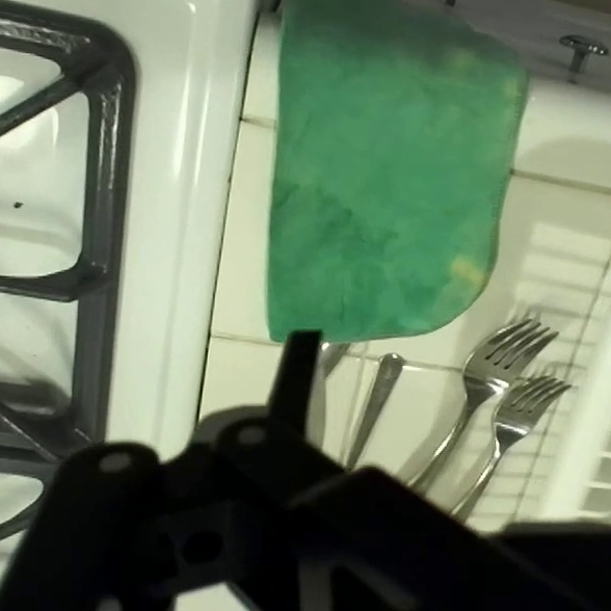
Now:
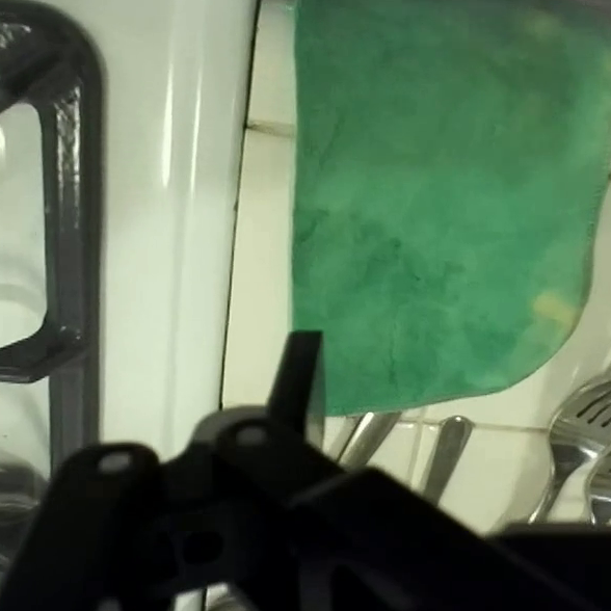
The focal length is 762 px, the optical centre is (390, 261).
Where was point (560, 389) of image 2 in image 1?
[472, 335]
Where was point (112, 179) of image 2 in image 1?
[139, 152]
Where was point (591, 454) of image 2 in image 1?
[497, 390]
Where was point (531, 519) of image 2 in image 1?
[449, 442]
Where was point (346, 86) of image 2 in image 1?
[315, 94]
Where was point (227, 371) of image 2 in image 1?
[216, 302]
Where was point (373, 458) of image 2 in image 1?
[327, 384]
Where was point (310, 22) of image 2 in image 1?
[291, 46]
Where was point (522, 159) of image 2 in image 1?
[443, 155]
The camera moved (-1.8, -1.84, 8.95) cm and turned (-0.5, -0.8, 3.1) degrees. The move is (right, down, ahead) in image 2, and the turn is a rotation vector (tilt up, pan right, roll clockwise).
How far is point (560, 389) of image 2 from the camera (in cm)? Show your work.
In image 1: (472, 335)
Lens distortion: small
Corrected for the turn = (472, 335) rotated by (0.5, 0.8, -3.1) degrees = (486, 324)
Parallax in x = 486 - 560 = -74 px
Pixels from centre = 486 - 390 = 96 px
Depth = (focal length * move right - pixels from centre * move ahead) / parallax = (762 * (-1.8) - 96 * 8.95) / (-74) = (-1371.6 - 859.2) / (-74) = -2230.8 / (-74) = 30.1 cm
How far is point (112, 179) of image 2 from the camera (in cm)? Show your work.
In image 1: (139, 152)
Lens distortion: small
Corrected for the turn = (139, 152) rotated by (0.5, 0.8, -3.1) degrees = (145, 159)
Parallax in x = 145 - 112 = 33 px
Pixels from centre = 145 - 390 = -245 px
Depth = (focal length * move right - pixels from centre * move ahead) / parallax = (762 * (-1.8) - (-245) * 8.95) / 33 = (-1371.6 - (-2192.75)) / 33 = 821.15 / 33 = 24.9 cm
